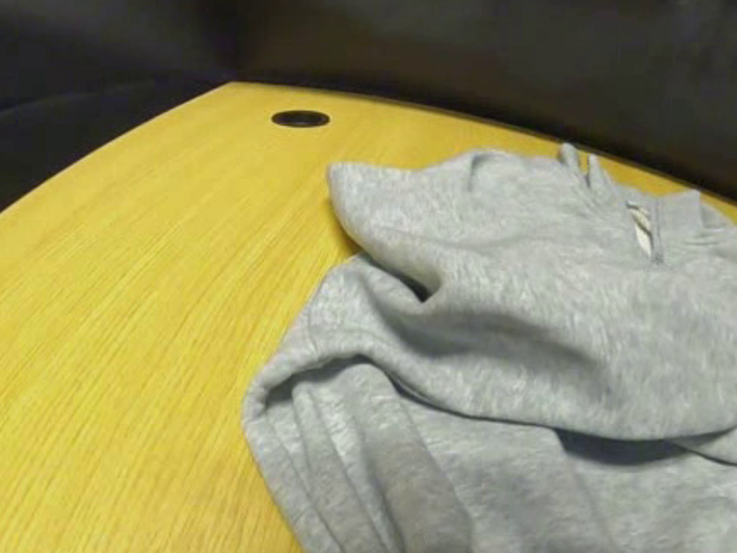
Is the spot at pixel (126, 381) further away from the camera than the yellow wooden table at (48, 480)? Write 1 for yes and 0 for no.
1

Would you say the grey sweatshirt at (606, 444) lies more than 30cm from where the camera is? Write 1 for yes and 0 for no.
0

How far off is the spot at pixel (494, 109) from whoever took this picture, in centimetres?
55.3cm

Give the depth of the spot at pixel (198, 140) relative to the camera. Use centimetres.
43.1cm

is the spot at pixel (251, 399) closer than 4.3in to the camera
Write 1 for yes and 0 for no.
0

